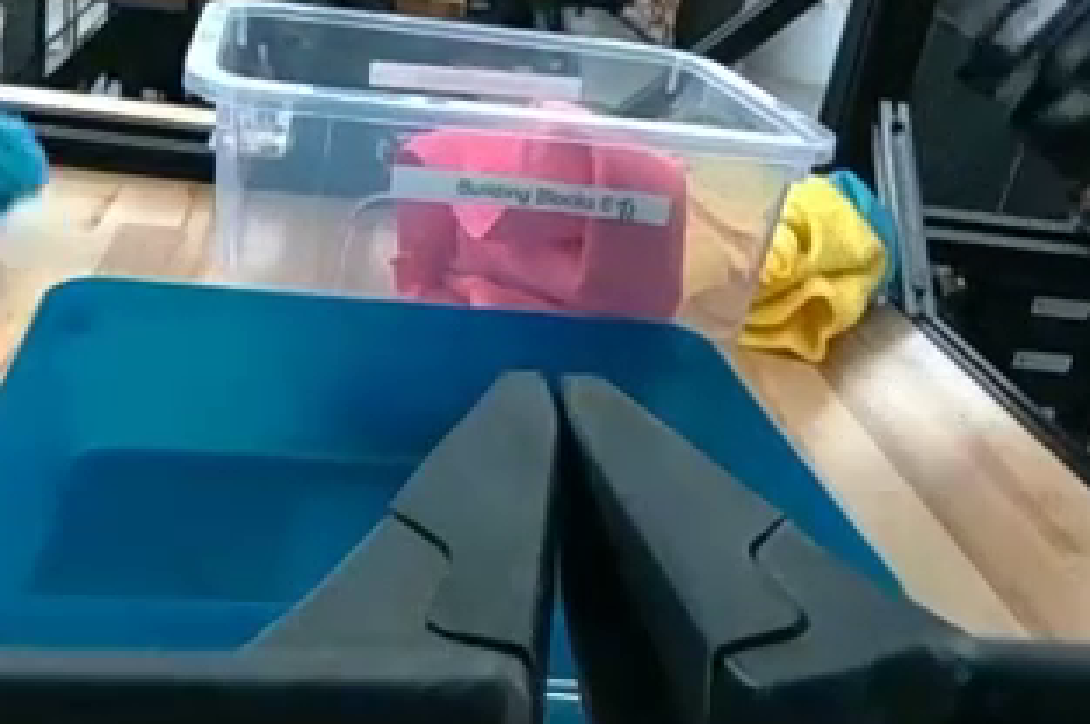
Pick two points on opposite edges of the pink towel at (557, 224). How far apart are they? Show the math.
True size ≈ 11.3 cm
Endpoints: (398, 213), (683, 233)
Size in the image = √((683 − 398)² + (233 − 213)²) = 286 px
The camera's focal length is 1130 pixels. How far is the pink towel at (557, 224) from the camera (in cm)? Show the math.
Depth = focal length × true size / size in the image = 1130 × 11.3 / 286 = 44.6 cm
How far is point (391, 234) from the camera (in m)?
0.446
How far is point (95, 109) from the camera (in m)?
0.832
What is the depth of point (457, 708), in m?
0.035
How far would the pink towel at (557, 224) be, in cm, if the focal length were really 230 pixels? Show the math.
Depth = focal length × true size / size in the image = 230 × 11.3 / 286 = 9.1 cm
